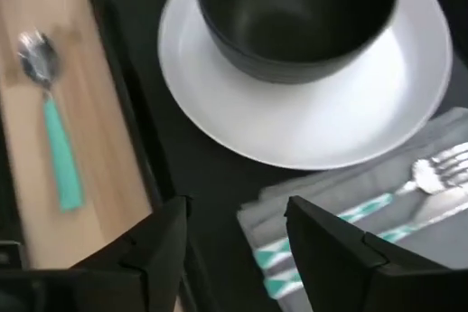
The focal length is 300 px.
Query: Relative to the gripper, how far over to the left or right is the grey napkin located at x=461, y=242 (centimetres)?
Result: 17.6 centimetres to the right
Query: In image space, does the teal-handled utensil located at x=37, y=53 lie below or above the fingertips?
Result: Above
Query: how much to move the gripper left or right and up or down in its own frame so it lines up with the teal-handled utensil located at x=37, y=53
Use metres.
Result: 0.202 metres to the left / 0.054 metres up
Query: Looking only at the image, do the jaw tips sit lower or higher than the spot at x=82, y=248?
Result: Higher
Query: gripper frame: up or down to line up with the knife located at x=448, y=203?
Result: Down
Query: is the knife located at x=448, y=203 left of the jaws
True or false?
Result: False
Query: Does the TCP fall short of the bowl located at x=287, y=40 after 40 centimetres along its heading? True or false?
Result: False
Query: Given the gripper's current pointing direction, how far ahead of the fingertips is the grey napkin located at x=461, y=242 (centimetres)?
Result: 9.0 centimetres
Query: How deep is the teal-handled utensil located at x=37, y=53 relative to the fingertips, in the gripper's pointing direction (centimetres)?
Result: 23.7 centimetres
